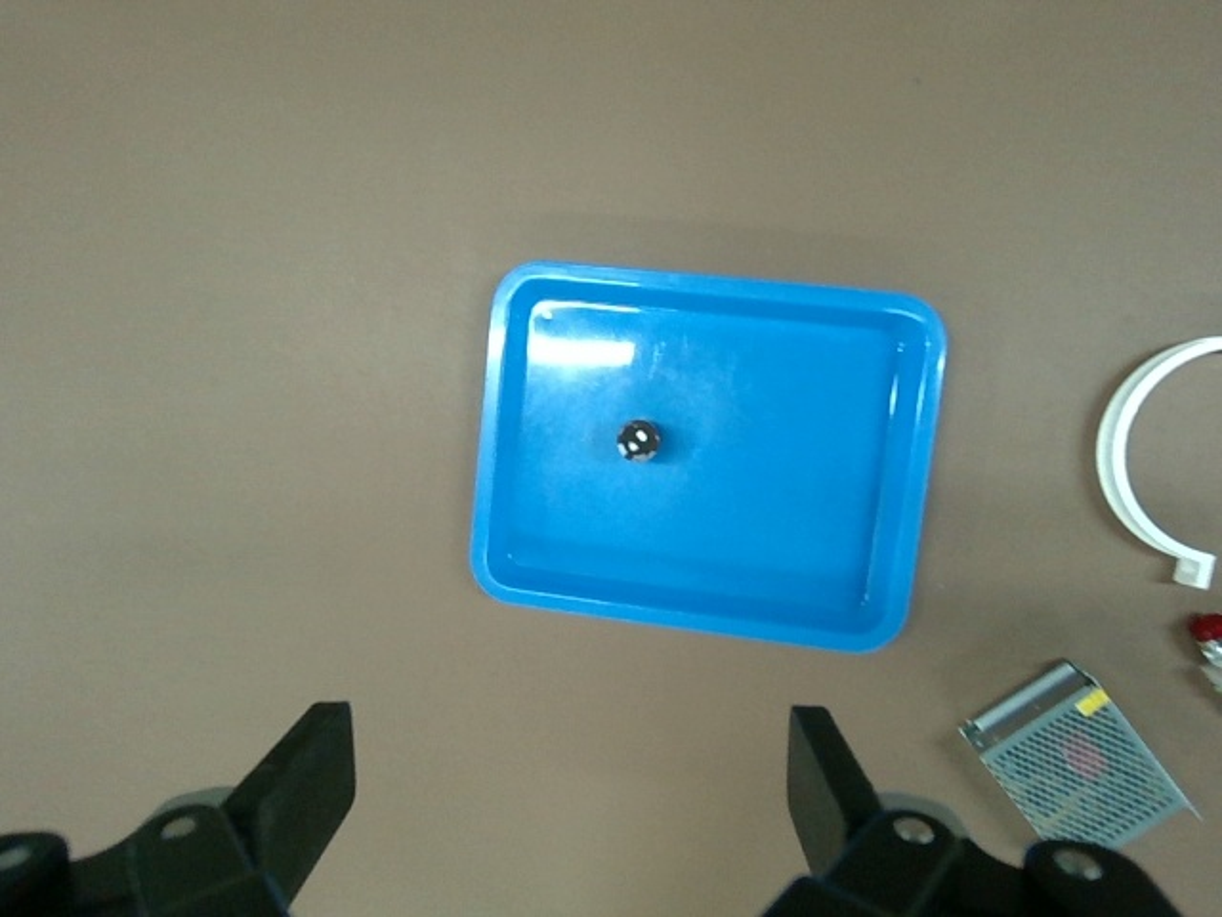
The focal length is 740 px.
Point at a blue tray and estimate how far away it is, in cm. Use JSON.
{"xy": [770, 520], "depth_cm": 57.7}
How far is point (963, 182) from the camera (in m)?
0.540
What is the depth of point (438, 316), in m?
0.593
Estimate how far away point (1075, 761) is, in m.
0.529
